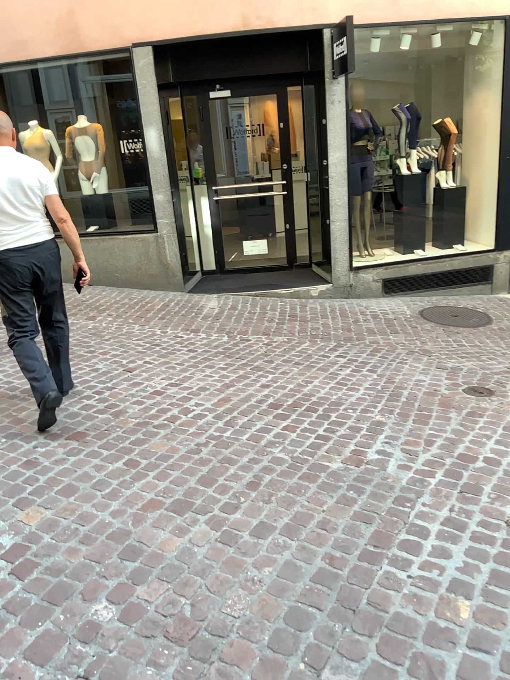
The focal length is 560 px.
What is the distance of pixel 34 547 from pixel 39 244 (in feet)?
5.34

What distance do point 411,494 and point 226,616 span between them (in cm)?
103

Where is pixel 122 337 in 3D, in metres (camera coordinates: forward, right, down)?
(4.79, -1.13, -0.01)

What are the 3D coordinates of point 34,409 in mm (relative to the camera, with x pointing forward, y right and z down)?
(3318, -1301, 417)

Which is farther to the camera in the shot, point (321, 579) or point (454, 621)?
point (321, 579)

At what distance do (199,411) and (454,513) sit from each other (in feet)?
5.11

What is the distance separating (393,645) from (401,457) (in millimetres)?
1179

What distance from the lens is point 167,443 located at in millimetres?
2957

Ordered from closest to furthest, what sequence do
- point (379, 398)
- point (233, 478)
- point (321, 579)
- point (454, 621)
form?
point (454, 621), point (321, 579), point (233, 478), point (379, 398)

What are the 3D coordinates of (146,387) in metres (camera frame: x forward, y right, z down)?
(3.70, -0.72, 0.33)

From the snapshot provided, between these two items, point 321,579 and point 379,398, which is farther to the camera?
point 379,398

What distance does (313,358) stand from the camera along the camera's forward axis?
171 inches

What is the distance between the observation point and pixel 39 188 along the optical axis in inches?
119

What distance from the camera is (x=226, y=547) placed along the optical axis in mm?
2184

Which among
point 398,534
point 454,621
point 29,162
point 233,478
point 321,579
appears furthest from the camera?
point 29,162

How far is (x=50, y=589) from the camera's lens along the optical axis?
2.02 m

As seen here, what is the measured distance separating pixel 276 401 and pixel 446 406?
3.42ft

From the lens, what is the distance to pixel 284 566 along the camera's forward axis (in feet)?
6.84

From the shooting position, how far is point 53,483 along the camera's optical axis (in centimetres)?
260

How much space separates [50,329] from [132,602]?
185cm

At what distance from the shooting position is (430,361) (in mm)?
4320

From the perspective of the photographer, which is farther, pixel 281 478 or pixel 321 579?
pixel 281 478

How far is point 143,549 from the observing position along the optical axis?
2.18 meters
